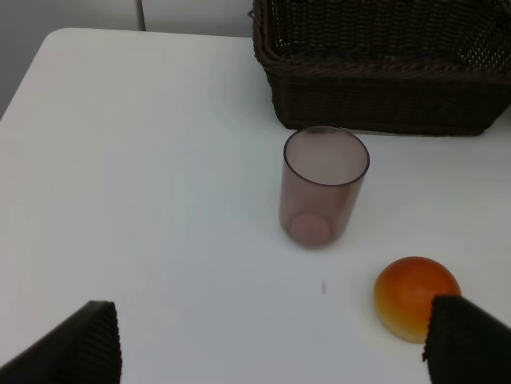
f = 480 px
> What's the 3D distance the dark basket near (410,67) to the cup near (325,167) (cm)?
13.3
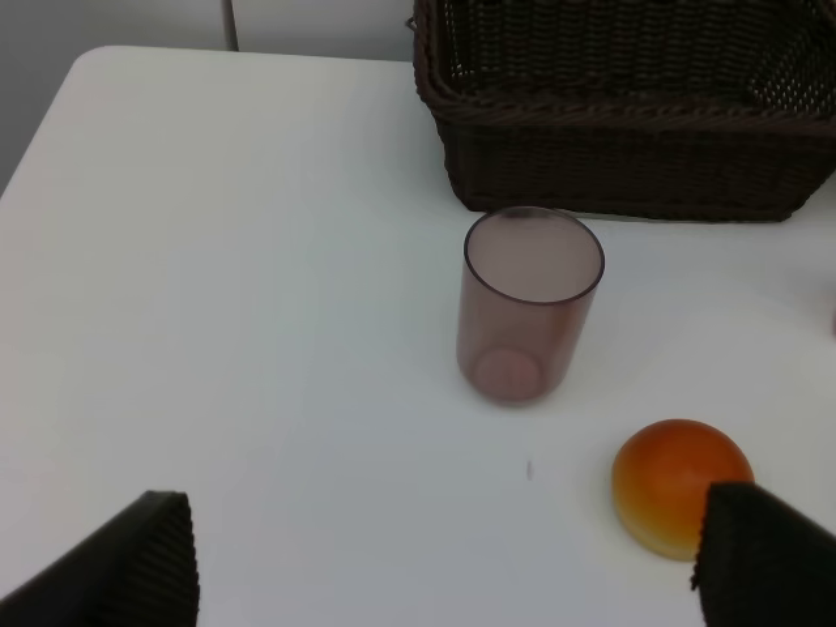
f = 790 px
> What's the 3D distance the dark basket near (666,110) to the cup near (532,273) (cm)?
13.1
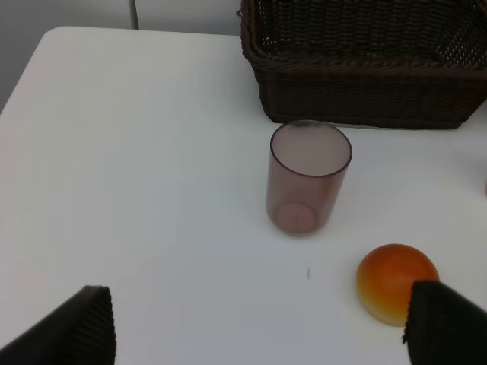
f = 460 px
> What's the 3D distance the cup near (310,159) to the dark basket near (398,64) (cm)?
13.9
